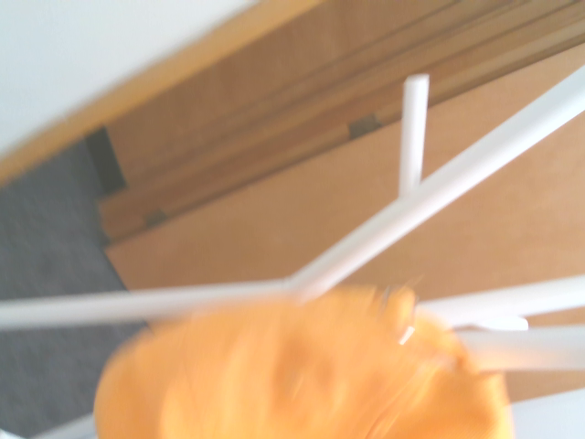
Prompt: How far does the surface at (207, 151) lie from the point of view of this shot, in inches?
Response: 75.7

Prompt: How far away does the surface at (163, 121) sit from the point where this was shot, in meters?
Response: 2.037

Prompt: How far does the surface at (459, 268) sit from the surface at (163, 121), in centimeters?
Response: 115.7

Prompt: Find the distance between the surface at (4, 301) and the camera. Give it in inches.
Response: 65.8

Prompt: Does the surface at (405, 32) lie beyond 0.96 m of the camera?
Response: Yes

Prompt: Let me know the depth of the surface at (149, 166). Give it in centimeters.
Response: 205.9

